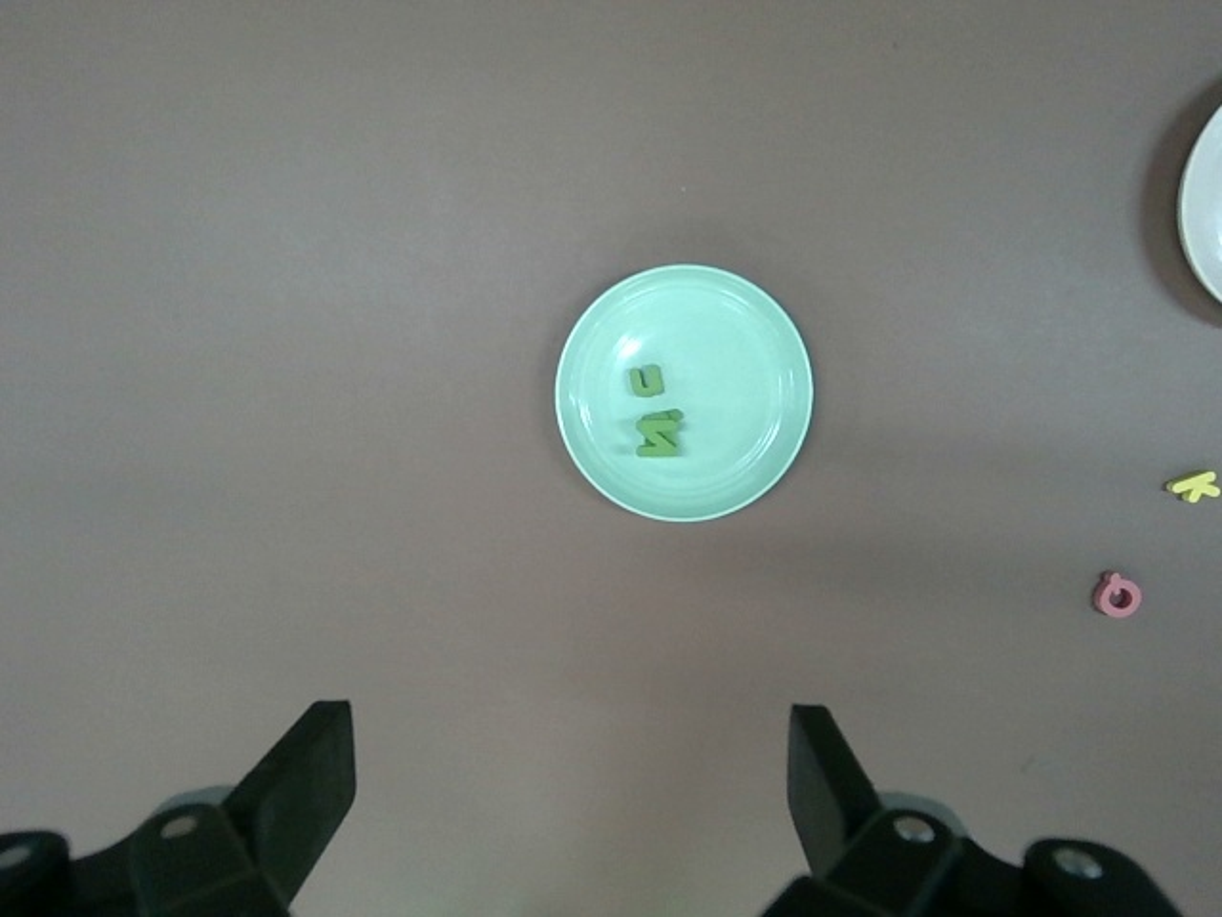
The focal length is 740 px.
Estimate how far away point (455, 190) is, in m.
0.584
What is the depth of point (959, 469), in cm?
60.4
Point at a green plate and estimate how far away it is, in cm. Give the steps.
Location: (728, 352)
Endpoints: (556, 393), (812, 393)
Size in the image = 812 - 556 = 256 px
Real size ≈ 20.0 cm
Depth = focal length * real size / size in the image = 740 * 20.0 / 256 = 57.8 cm
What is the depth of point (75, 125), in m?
0.587
